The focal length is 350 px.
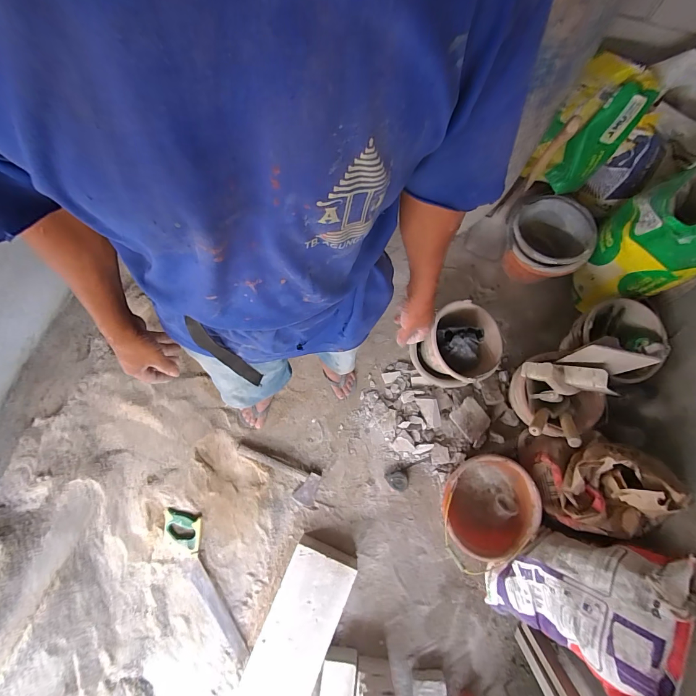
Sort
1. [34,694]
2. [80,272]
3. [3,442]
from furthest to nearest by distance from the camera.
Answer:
[3,442] → [34,694] → [80,272]

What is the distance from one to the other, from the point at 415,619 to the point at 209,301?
4.160 ft

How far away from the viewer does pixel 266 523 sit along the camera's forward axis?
1181 mm

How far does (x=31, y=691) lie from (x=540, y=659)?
57.79 inches

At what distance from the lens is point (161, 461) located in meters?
1.152

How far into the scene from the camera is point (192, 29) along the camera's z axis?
145 millimetres

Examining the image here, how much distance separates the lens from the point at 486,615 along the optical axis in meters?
1.104

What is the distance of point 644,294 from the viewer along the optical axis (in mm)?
1108

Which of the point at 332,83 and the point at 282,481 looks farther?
the point at 282,481

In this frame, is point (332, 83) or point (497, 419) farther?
point (497, 419)

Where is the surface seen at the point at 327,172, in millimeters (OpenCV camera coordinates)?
(-13, -111, 220)

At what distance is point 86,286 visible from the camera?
0.438 metres

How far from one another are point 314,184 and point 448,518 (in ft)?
3.459

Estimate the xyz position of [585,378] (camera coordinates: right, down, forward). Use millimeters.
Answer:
(626, 81, 914)

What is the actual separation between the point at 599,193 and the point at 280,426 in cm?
143.4

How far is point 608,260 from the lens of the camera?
3.680ft

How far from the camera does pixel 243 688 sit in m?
1.059

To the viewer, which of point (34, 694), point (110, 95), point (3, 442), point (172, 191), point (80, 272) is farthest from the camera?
point (3, 442)

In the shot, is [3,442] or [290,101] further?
[3,442]

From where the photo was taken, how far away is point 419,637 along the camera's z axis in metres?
1.109

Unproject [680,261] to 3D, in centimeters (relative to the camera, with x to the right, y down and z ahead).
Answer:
(89.5, -23.2, 93.1)

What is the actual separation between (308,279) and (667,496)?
91.5 centimetres

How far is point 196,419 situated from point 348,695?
95.2cm
